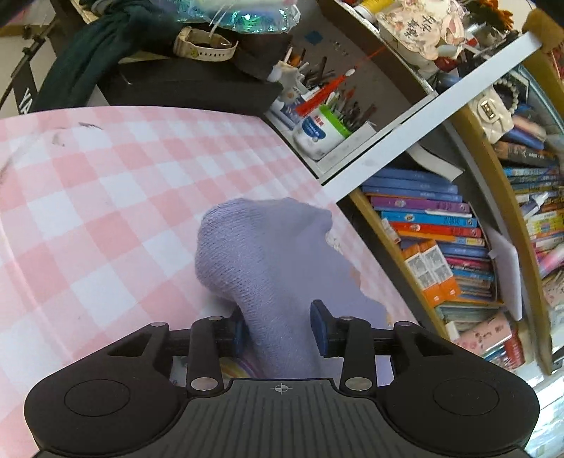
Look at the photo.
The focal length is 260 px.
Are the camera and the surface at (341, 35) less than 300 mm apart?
No
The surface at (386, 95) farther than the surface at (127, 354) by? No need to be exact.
519 mm
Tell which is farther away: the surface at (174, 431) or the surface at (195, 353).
The surface at (195, 353)
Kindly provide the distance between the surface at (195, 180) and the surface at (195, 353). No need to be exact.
161 mm
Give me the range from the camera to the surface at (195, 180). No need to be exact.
202 mm
